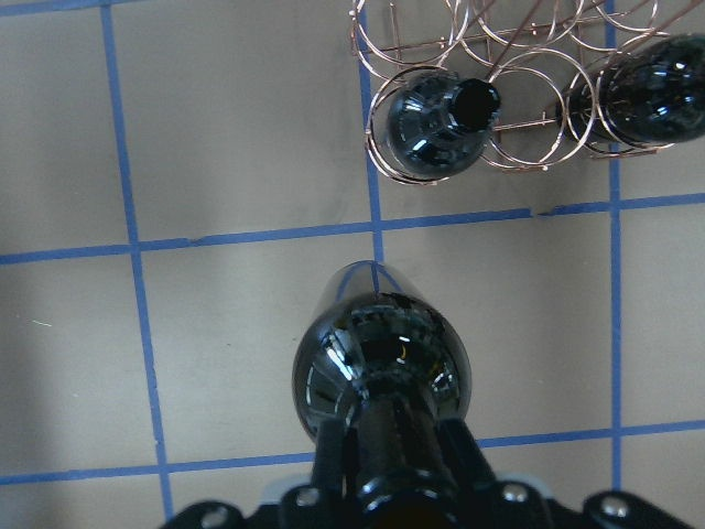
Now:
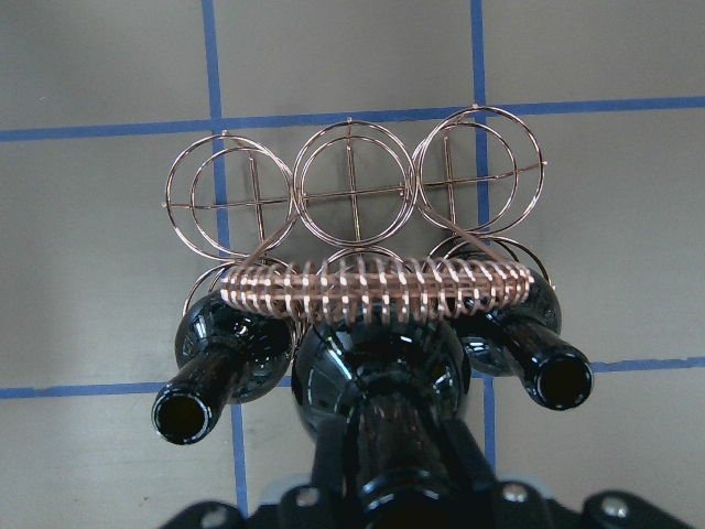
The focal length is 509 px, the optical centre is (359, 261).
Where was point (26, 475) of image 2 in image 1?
[182, 323]
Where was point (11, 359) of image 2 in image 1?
[165, 212]
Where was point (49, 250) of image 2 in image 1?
[198, 105]
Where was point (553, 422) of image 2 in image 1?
[675, 251]
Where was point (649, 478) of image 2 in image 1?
out of view
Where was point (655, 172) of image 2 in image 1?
out of view
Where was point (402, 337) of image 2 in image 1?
moved
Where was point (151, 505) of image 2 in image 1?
hidden
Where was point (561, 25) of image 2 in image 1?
out of view
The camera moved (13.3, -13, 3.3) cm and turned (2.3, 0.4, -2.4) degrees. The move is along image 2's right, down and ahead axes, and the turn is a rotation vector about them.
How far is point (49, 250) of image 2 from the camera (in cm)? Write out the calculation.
Match in image 1: (198, 105)
Lens distortion: small
With the camera's turn undone = (198, 105) rotated by (-2.3, -0.4, 2.4) degrees = (202, 120)
Parallax in x = 202 - 49 = 153 px
Pixels from centre = 202 - 359 = -157 px
Depth = (focal length * move right - pixels from centre * move ahead) / parallax = (509 * 13.3 - (-157) * 3.3) / 153 = (6769.7 - (-518.1)) / 153 = 7287.8 / 153 = 47.6 cm
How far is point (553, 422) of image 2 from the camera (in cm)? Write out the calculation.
Match in image 1: (675, 251)
Lens distortion: small
With the camera's turn undone = (675, 251) rotated by (-2.3, -0.4, 2.4) degrees = (670, 285)
Parallax in y = 285 - 422 = -137 px
Pixels from centre = 285 - 261 = 24 px
Depth = (focal length * move down - pixels from centre * move ahead) / parallax = (509 * (-13) - 24 * 3.3) / (-137) = (-6617 - 79.2) / (-137) = -6696.2 / (-137) = 48.9 cm
